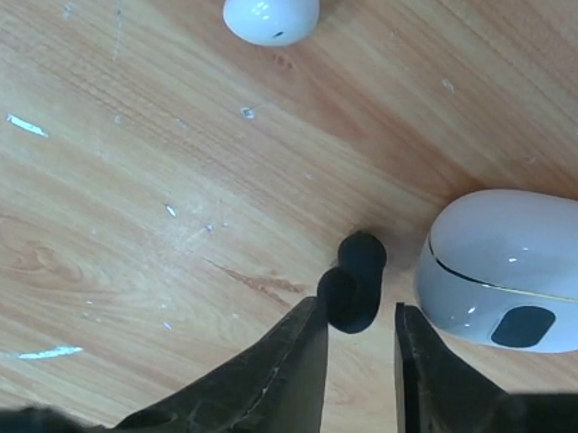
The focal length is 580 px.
- the spot at pixel (204, 410) vs the spot at pixel (122, 165) closest: the spot at pixel (204, 410)
- depth excess of the spot at pixel (3, 313) over the spot at pixel (312, 205): 5.9 cm
- dist the spot at pixel (204, 410) to the spot at pixel (530, 162): 9.1 cm
